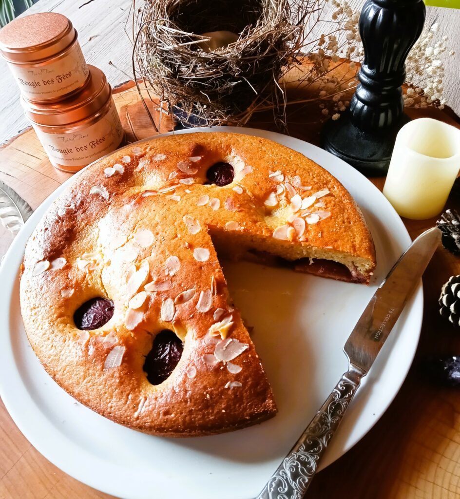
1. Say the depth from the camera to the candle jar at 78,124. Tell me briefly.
It's roughly 54.9 centimeters from the lens.
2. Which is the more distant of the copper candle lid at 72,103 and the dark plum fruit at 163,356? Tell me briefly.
The copper candle lid is deeper.
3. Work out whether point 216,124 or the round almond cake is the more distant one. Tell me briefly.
Point 216,124 is further.
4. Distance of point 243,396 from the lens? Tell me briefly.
Estimated at 42.6 centimeters.
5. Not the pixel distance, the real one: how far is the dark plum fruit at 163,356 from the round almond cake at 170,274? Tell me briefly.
Close to 5.6 centimeters.
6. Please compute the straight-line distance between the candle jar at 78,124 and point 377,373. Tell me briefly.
Best guess: 30.3 centimeters.
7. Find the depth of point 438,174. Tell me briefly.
49.9 centimeters or so.
